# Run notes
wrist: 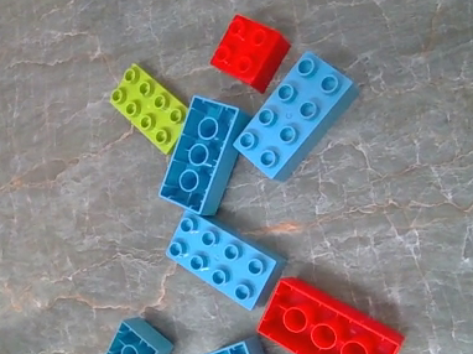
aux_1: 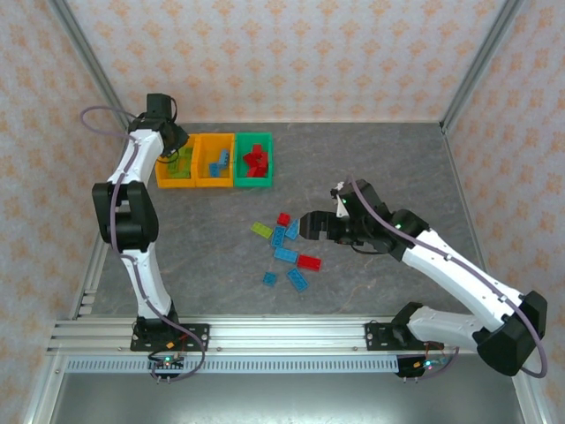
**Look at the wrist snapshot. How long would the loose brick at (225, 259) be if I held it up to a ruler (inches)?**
Estimated 2.6 inches.

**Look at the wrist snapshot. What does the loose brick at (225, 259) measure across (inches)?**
That'd be about 1.2 inches.

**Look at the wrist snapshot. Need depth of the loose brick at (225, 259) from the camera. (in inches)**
It's about 10.7 inches away.

